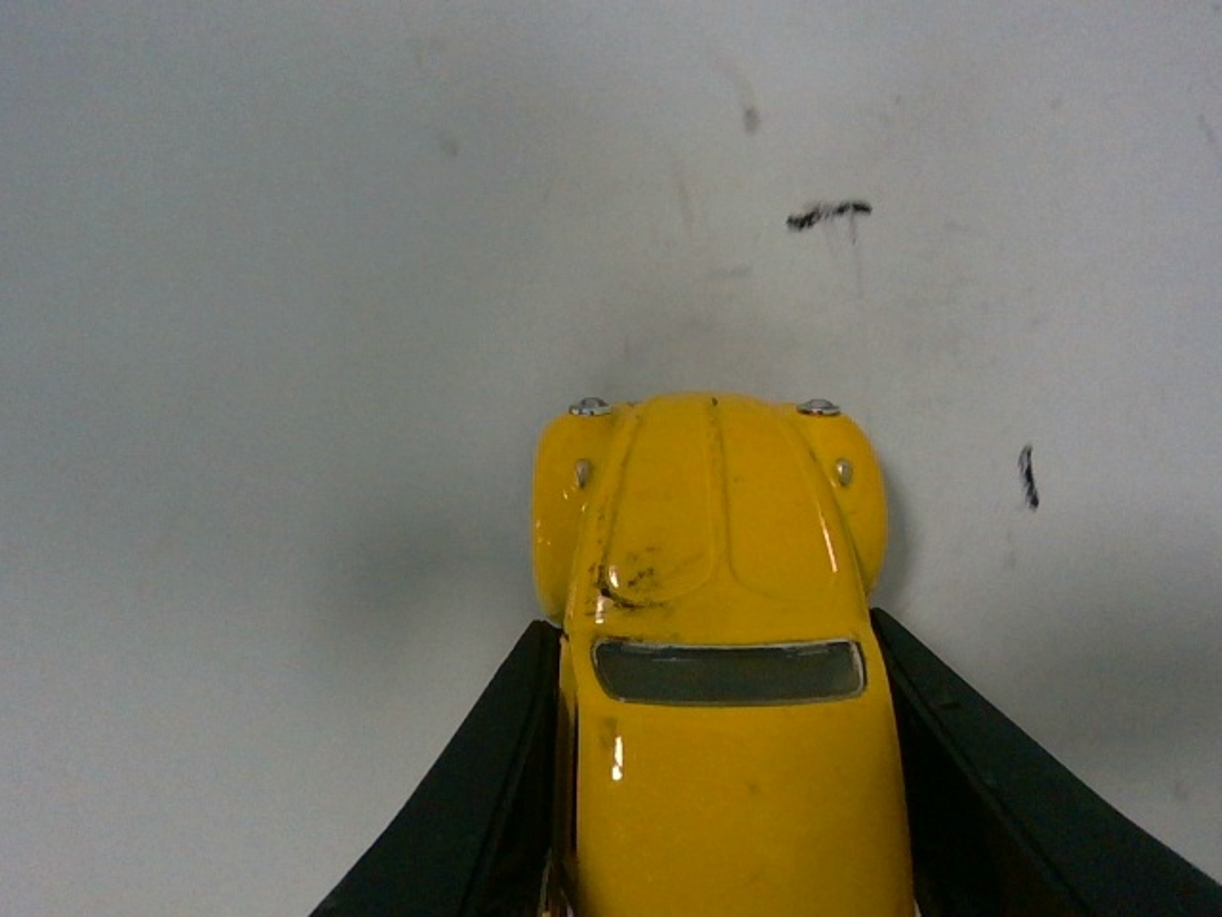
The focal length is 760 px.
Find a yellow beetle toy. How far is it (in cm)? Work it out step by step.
Position in the image: (718, 650)
Edges: (560, 666), (879, 651)
Size in the image = sqrt((879 - 560)^2 + (666 - 651)^2) = 319 px
Physical size ≈ 3.5 cm
Distance = focal length * physical size / size in the image = 760 * 3.5 / 319 = 8.3 cm
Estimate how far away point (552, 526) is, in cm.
9.3
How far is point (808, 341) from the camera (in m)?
0.125
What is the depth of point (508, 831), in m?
0.071
